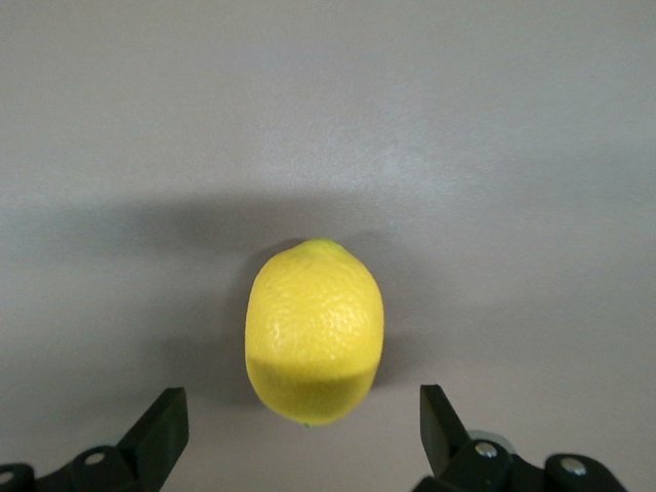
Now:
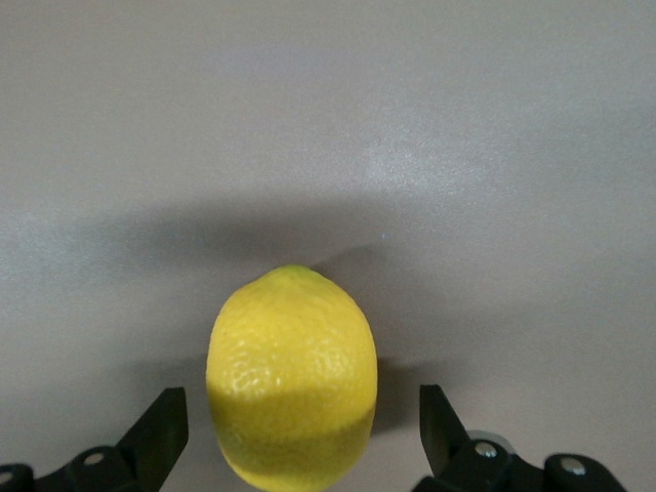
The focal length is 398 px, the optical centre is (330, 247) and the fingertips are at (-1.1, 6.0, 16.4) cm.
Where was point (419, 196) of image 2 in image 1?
[424, 193]
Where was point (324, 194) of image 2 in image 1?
[345, 183]
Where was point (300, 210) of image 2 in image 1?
[324, 195]
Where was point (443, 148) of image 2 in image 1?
[447, 156]
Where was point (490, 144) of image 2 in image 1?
[485, 156]
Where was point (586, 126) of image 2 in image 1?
[561, 151]
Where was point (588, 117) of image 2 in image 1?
[563, 143]
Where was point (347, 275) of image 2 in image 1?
[359, 253]
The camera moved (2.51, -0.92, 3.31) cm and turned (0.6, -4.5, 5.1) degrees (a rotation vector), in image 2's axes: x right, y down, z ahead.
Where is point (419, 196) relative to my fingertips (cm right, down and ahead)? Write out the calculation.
Match in image 1: (424, 193)
Lens distortion: small
Without the rotation = (424, 193) rotated by (-0.6, 4.5, -5.1) degrees = (452, 186)
Shift in x = 452 - 419 = 33 px
Pixels from centre = 452 - 330 = 122 px
Depth = (focal length * move right - pixels from centre * move ahead) / shift = (398 * 2.51 - 122 * 3.31) / 33 = (998.98 - 403.82) / 33 = 595.16 / 33 = 18.0 cm
Right of the camera = (x - centre x) * depth / focal length = (419 - 330) * 18.0 / 398 = 4.0 cm
Down from the camera = (y - centre y) * depth / focal length = (196 - 247) * 18.0 / 398 = -2.3 cm
Offset = (right, down, depth) - fingertips = (4.0, -2.3, 18.0) - (-1.1, 6.0, 16.4) = (5.1, -8.3, 1.6) cm
Is that point where the fingertips would close? no
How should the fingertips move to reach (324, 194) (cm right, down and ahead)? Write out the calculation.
Match in image 1: (345, 183)
Lens distortion: small
Without the rotation = (345, 183) rotated by (-0.6, 4.5, -5.1) degrees = (371, 184)
Shift in x = 371 - 324 = 47 px
Pixels from centre = 371 - 330 = 41 px
Depth = (focal length * move right - pixels from centre * move ahead) / shift = (398 * 2.51 - 41 * 3.31) / 47 = (998.98 - 135.71) / 47 = 863.27 / 47 = 18.4 cm
Right of the camera = (x - centre x) * depth / focal length = (324 - 330) * 18.4 / 398 = -0.3 cm
Down from the camera = (y - centre y) * depth / focal length = (194 - 247) * 18.4 / 398 = -2.5 cm
Offset = (right, down, depth) - fingertips = (-0.3, -2.5, 18.4) - (-1.1, 6.0, 16.4) = (0.8, -8.5, 2.0) cm
Is that point where the fingertips would close? no
